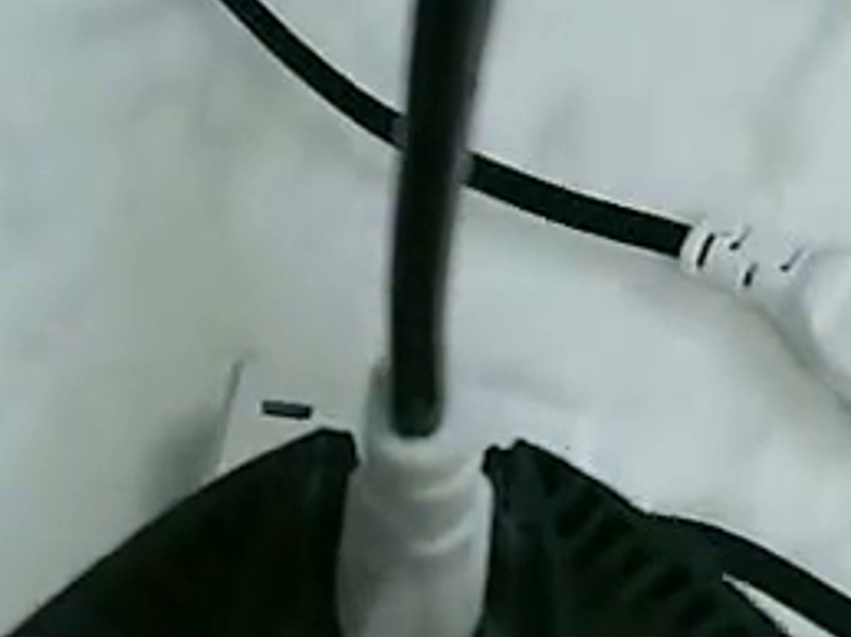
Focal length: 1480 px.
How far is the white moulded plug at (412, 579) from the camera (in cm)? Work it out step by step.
Physical span ≈ 1.3 cm
Edges: (336, 566), (485, 592)
Apparent span = √((485 - 336)² + (592 - 566)²) = 151 px
Depth = focal length × physical span / apparent span = 1480 × 1.3 / 151 = 12.7 cm
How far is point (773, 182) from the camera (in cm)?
21.8
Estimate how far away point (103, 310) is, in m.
0.220
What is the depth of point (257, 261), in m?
0.221
